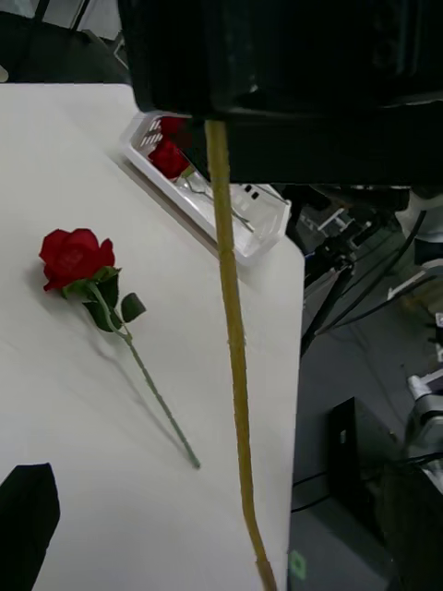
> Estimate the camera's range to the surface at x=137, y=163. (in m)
I'd say 0.697 m.
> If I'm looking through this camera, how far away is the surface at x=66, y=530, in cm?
The camera is 29.0 cm from the surface at x=66, y=530.
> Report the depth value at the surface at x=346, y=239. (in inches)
Looks like 47.5 in.
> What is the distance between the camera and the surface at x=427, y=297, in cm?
The surface at x=427, y=297 sits about 572.8 cm away.
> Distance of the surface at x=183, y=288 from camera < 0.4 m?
No.
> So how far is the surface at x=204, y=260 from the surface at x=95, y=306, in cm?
The distance is about 30.4 cm.
